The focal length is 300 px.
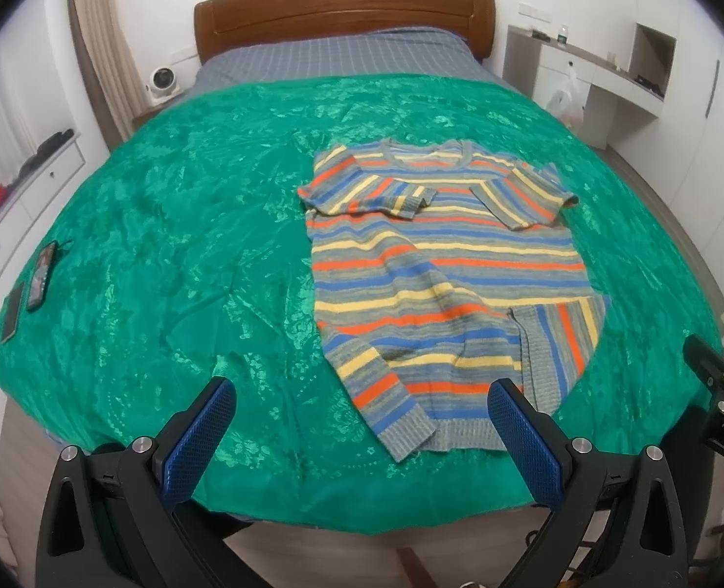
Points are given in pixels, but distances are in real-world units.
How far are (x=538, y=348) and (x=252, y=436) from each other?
0.942 ft

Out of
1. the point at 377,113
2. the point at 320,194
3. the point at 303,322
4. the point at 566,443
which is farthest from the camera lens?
the point at 377,113

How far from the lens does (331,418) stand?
24.6cm

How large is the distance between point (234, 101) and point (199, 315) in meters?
0.909

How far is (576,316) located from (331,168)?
0.385 meters

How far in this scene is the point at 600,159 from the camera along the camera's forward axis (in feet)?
1.702

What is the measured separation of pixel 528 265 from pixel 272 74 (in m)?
1.363

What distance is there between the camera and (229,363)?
27.5 cm

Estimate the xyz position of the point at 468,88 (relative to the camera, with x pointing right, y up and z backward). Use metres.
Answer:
(0.371, 0.713, -0.814)

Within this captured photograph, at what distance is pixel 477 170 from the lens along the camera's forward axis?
0.458 metres

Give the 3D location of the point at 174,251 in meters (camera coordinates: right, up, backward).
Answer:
(-0.270, 0.061, -0.370)

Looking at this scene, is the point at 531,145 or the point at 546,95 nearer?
the point at 531,145

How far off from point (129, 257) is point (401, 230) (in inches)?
16.54

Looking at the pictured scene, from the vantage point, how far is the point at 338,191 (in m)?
0.421

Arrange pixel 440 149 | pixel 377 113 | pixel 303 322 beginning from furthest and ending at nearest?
pixel 377 113 > pixel 440 149 > pixel 303 322

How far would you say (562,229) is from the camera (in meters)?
0.365

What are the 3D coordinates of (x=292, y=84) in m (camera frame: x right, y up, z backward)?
(-0.261, 0.785, -0.903)

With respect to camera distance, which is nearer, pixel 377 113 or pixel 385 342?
pixel 385 342

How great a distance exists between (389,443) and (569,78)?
6.727ft

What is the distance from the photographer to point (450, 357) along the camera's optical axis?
0.257 meters

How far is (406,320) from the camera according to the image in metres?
0.286

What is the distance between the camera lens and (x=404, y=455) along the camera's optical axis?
219 millimetres
